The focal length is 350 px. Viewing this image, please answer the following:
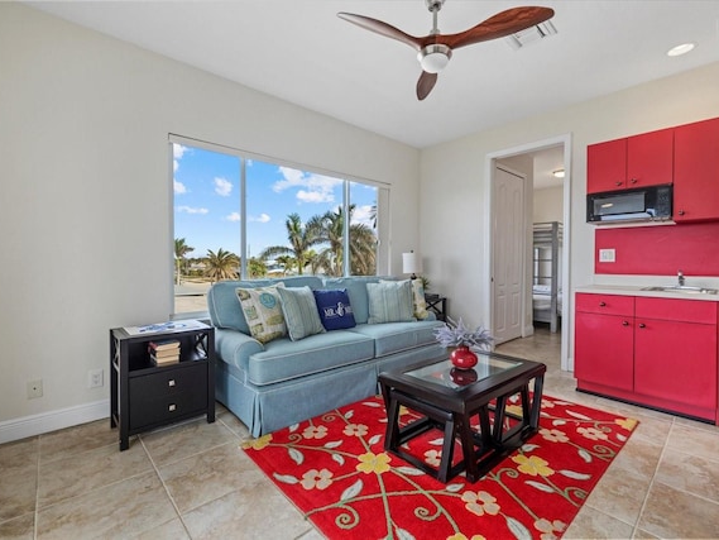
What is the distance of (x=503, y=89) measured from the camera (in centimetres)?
325

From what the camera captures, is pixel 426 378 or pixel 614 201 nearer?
pixel 426 378

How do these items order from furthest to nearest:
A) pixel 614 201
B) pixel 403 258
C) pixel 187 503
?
pixel 403 258, pixel 614 201, pixel 187 503

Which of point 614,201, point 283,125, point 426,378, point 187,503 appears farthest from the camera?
point 283,125

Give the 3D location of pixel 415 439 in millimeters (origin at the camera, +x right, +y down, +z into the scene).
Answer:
(357, 1084, 2211)

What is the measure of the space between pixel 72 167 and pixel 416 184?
3.90 meters

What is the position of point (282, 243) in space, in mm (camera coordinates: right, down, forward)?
(-823, -284, 3726)

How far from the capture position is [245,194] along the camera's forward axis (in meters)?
3.39

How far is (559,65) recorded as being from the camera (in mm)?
2822

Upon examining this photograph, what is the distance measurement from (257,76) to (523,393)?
3333 millimetres

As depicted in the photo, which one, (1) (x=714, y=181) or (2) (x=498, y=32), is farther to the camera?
(1) (x=714, y=181)

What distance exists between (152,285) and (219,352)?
2.61 feet

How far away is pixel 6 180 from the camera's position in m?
2.23

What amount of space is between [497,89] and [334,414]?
3.23m

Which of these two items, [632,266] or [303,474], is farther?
[632,266]

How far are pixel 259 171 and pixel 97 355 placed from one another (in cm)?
207

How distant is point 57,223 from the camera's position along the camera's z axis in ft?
7.87

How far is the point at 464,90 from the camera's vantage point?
3280 millimetres

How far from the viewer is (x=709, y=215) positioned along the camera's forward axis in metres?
2.58

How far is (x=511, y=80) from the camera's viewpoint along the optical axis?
3.09m

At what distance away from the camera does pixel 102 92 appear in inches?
100

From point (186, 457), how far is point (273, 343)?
861mm

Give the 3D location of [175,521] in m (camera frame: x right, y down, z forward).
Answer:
(-0.81, 1.10, 1.53)
